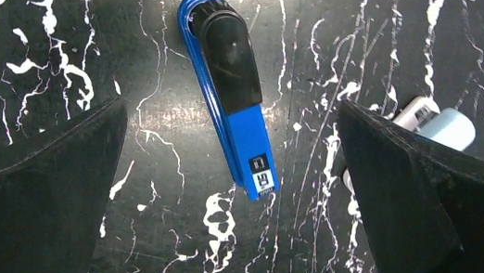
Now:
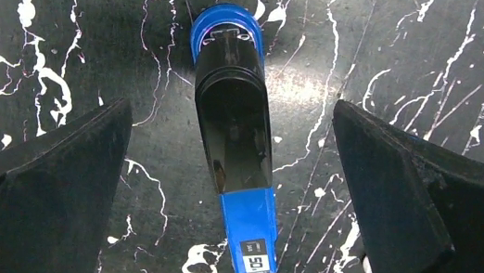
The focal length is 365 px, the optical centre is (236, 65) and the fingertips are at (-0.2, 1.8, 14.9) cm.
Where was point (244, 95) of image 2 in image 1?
[234, 27]
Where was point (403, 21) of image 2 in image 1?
out of view
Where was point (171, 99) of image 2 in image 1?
[171, 72]
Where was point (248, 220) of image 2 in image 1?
[251, 139]
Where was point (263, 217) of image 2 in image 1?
[262, 136]
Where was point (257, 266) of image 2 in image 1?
[264, 183]
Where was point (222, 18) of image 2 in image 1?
out of view
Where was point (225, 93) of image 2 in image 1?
[220, 28]
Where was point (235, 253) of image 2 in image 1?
[246, 176]
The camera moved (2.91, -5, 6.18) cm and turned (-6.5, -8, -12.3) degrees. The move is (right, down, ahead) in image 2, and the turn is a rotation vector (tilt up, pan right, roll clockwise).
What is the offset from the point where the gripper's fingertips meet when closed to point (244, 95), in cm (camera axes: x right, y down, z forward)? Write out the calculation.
In image 1: (234, 27)
Lens distortion: small
Without the rotation = (234, 27) rotated by (6.5, 8, 12.3) degrees = (298, -10)
Parallax in y = -10 − 95 = -105 px
Pixels from centre = -10 − 65 = -75 px
Depth = (focal length × move down − pixels from centre × move ahead) / parallax = (365 × (-5) − (-75) × 6.18) / (-105) = (-1825 − (-463.5)) / (-105) = -1361.5 / (-105) = 13.0 cm
Right of the camera = (x − centre x) × depth / focal length = (244 − 236) × 13.0 / 365 = 0.3 cm
Down from the camera = (y − centre y) × depth / focal length = (95 − 65) × 13.0 / 365 = 1.1 cm
From the fingertips = (right, down, depth) − fingertips = (0.3, 1.1, 13.0) − (-0.2, 1.8, 14.9) = (0.5, -0.7, -1.9) cm
Between the fingers? no
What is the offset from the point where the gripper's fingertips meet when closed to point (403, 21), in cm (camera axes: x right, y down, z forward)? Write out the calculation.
In image 1: out of view, so can't triangulate
Depth by eye ≈ 19.6 cm
Right of the camera = (x − centre x) × depth / focal length = (403 − 236) × 19.6 / 365 = 9.0 cm
Down from the camera = (y − centre y) × depth / focal length = (21 − 65) × 19.6 / 365 = -2.4 cm
From the fingertips = (right, down, depth) − fingertips = (9.0, -2.4, 19.6) − (-0.2, 1.8, 14.9) = (9.2, -4.2, 4.7) cm
Between the fingers? no
